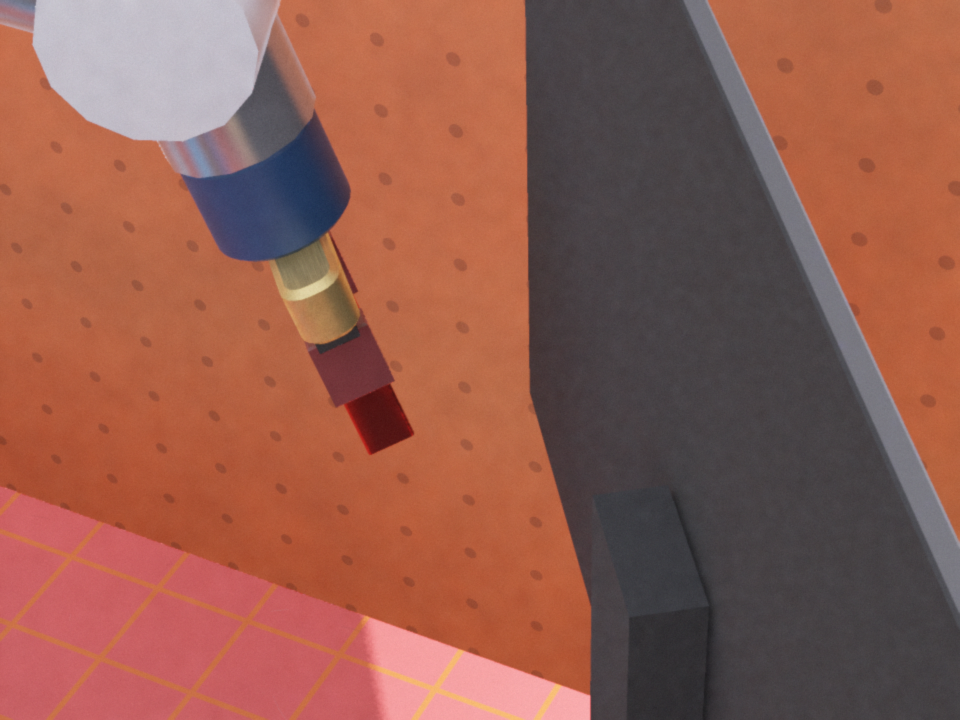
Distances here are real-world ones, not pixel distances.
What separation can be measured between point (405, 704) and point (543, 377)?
6.47 inches

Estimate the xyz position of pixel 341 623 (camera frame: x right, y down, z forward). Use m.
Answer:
(-0.065, 0.123, 1.103)

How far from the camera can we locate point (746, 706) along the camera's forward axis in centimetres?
69.3

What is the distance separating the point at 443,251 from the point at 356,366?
0.786ft

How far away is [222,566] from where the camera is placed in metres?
1.134

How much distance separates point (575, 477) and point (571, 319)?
7.7cm

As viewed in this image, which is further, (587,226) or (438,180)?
(438,180)

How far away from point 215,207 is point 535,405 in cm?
19.4

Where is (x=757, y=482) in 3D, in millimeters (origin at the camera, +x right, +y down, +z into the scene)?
(76, 33, 642)

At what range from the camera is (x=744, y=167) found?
61.1 cm

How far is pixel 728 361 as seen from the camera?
659mm

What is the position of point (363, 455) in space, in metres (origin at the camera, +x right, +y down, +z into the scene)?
(-0.066, 0.054, 1.333)

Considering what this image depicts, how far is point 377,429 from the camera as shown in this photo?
1010 millimetres

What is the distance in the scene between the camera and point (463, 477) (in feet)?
4.282

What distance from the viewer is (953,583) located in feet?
1.597

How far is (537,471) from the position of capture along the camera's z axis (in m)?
1.274

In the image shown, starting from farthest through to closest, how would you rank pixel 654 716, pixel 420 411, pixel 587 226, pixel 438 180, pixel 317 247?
pixel 420 411 → pixel 438 180 → pixel 317 247 → pixel 587 226 → pixel 654 716

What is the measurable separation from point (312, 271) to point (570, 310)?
4.15 inches

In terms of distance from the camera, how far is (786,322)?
1.929 feet

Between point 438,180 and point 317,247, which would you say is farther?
point 438,180

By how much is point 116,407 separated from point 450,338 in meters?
0.266

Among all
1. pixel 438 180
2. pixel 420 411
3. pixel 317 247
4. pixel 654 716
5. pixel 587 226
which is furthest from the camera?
pixel 420 411

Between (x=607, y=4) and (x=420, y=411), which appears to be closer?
(x=607, y=4)
